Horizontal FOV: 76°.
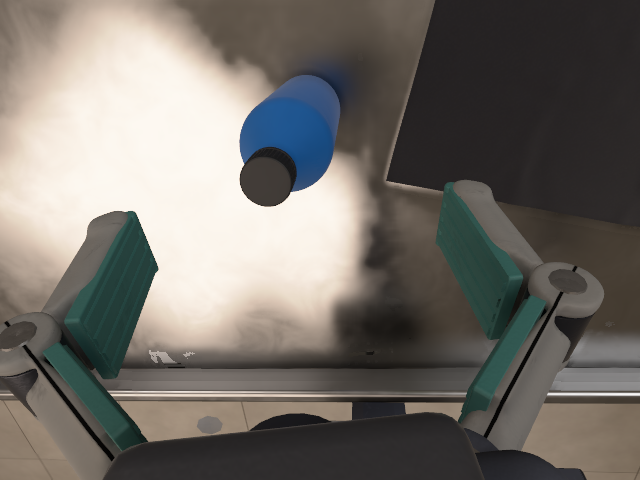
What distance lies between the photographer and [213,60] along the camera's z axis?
406mm

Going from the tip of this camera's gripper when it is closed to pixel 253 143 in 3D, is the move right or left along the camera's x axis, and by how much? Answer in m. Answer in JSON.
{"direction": "left", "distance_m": 0.034}

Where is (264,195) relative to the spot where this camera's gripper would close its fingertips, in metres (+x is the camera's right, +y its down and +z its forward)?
(-0.023, -0.020, 0.094)

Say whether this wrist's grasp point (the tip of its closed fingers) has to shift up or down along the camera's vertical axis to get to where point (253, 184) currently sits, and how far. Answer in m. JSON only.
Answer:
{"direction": "up", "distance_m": 0.026}

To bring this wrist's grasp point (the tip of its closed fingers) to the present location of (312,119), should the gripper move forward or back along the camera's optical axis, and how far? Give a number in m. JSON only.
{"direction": "forward", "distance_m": 0.136}

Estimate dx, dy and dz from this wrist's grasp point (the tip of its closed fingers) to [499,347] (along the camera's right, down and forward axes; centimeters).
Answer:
(4.4, 2.6, -5.5)

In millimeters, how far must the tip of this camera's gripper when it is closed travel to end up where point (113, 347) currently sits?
63

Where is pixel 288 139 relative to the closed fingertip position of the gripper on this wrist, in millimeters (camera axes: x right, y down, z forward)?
(-11, -57, 118)

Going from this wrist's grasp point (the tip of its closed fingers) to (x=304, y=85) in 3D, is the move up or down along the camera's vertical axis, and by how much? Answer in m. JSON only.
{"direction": "up", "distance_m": 0.122}

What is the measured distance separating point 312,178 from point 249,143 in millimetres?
49

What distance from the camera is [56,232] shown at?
1.687 feet

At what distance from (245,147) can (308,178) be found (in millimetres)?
47

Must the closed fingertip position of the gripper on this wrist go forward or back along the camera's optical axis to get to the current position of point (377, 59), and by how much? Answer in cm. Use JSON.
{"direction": "forward", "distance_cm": 25.8}

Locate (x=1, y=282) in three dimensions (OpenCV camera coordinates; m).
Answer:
(-0.435, 0.058, 0.559)

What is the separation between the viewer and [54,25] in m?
0.402

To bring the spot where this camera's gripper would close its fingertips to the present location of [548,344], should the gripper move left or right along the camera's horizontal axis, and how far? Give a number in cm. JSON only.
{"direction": "right", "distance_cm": 5.7}

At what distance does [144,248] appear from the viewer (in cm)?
13.1

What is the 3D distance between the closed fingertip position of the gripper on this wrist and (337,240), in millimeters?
353

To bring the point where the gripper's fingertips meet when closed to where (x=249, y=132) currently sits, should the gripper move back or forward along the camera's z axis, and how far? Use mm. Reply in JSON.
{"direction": "forward", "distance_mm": 135}

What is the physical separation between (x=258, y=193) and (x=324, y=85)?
0.193 m
